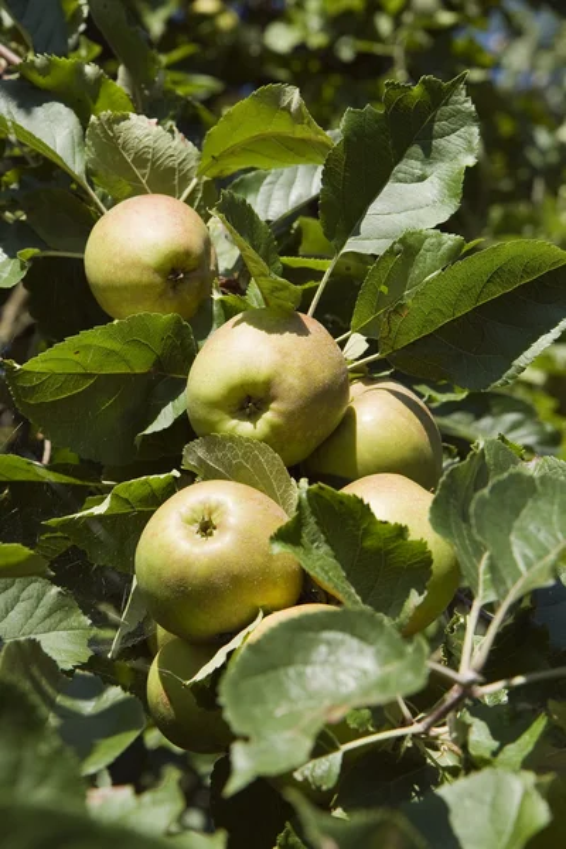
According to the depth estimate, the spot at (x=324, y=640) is 0.561m from the camera.
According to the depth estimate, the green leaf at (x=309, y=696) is 0.547m from the camera.
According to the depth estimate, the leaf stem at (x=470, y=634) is 0.617m from the camera.
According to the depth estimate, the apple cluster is 0.698m from the camera.
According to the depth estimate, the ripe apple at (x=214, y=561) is 0.646m from the camera.
